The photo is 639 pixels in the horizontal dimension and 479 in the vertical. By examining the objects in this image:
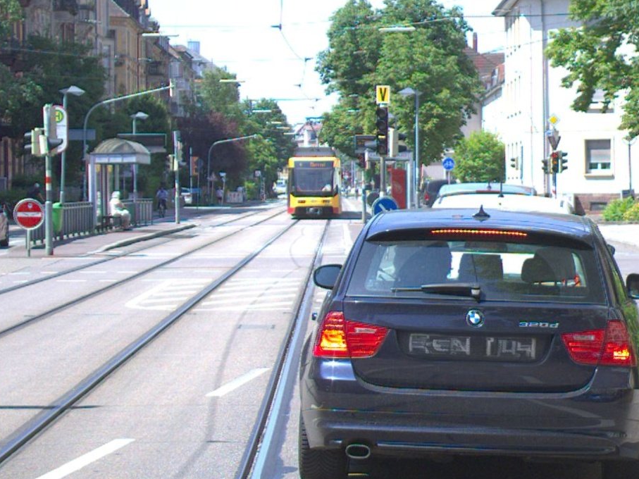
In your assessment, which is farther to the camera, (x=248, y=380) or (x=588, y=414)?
(x=248, y=380)

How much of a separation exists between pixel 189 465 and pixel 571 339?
9.59 ft

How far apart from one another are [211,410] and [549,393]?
5.65 m

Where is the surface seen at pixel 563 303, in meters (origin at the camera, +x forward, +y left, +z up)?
(11.31, -1.15, -0.30)

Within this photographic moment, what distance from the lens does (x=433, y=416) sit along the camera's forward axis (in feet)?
37.0

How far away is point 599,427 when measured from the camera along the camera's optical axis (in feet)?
36.5

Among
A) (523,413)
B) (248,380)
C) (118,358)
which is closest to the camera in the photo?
(523,413)

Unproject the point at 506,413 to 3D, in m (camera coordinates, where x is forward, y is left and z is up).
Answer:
(11.17, -0.87, -0.80)

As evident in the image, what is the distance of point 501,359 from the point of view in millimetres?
11349

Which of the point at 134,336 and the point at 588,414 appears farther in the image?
the point at 134,336

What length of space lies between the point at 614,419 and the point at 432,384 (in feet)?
2.83

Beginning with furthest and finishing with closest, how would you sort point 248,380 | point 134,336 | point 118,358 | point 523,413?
point 134,336 → point 118,358 → point 248,380 → point 523,413

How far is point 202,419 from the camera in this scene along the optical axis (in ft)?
52.9

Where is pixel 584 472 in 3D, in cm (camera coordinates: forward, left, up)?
(1199, -132, -115)

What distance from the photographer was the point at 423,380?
11.3 metres

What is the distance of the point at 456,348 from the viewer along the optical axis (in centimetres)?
1133

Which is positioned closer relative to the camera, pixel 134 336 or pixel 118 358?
pixel 118 358

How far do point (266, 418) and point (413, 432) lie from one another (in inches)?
196

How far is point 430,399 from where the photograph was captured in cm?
1124

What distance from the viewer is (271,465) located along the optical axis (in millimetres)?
13698

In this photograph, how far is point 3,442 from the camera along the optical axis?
14734 mm

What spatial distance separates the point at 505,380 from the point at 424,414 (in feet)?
1.37

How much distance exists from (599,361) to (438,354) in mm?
761
